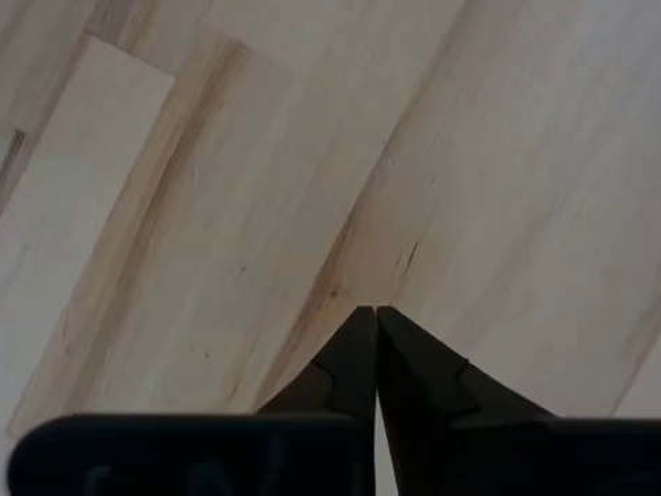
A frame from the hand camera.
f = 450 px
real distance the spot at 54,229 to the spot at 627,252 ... 24 centimeters
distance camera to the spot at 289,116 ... 18 centimeters
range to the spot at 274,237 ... 19 centimeters
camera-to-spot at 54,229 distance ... 19 centimeters
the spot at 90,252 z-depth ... 19 centimeters
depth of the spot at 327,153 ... 18 centimeters
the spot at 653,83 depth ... 18 centimeters
